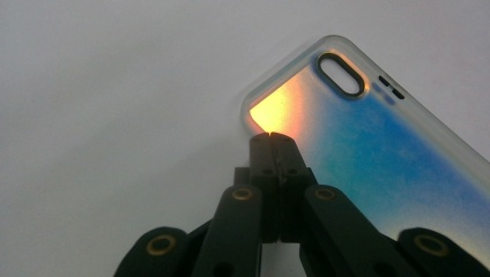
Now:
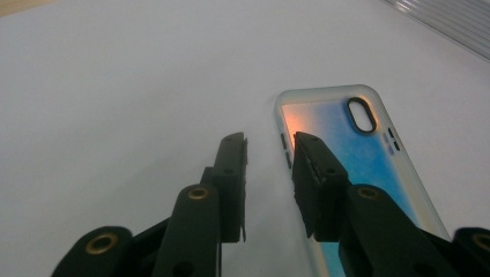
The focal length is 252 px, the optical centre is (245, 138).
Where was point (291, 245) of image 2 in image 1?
hidden
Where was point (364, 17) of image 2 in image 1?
out of view
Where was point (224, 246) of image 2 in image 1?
hidden
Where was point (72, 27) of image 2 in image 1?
out of view
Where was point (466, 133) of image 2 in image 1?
out of view
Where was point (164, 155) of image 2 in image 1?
[164, 117]
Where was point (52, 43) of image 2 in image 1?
out of view
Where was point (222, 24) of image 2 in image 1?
out of view
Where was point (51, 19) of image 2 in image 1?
out of view
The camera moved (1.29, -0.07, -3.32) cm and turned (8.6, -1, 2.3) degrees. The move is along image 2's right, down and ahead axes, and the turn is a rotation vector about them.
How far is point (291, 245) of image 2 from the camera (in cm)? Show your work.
Same point in image 1: hidden, so can't triangulate
Depth ~ 13.1 cm
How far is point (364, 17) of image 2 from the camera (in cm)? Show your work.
Same point in image 1: out of view, so can't triangulate
Depth ~ 23.5 cm
